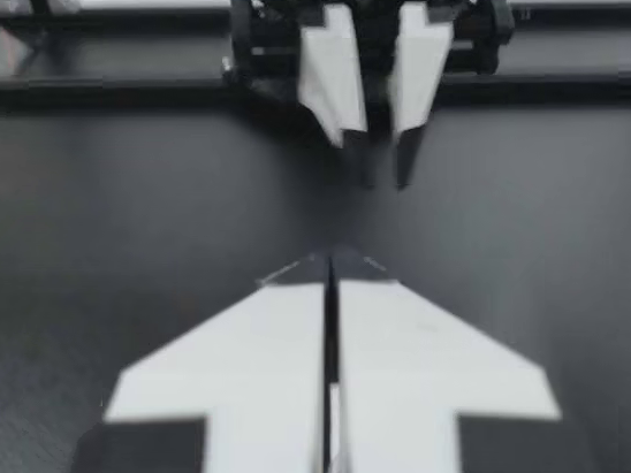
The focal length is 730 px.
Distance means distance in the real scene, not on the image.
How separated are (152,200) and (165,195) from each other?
0.011m

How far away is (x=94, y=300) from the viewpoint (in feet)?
1.533

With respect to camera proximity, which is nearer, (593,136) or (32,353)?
(32,353)

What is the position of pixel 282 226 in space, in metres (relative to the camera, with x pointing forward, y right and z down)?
(0.516, -0.023, -0.007)

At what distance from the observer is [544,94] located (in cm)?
65.0

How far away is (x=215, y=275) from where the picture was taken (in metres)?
0.480

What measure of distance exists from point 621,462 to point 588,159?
0.915 feet

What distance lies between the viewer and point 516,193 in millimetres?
539

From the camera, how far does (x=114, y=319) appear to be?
45.4cm

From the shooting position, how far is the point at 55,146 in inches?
24.02

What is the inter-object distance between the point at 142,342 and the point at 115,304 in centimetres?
3.9

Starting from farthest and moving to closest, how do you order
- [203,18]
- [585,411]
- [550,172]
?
[203,18]
[550,172]
[585,411]

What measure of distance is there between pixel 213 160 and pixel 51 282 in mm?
166

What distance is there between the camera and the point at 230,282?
47.4cm

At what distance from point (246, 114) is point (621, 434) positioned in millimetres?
402

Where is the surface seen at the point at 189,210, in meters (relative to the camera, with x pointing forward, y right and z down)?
(0.536, -0.092, -0.019)

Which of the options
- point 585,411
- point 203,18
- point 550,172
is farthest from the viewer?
point 203,18

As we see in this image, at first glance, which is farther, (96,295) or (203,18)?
(203,18)

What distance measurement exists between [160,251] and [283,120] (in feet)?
0.614

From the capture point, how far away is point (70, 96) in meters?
0.667

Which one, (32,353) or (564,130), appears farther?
(564,130)

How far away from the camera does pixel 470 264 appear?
481mm

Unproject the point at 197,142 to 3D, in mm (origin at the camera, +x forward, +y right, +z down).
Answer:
(608, -97, -78)
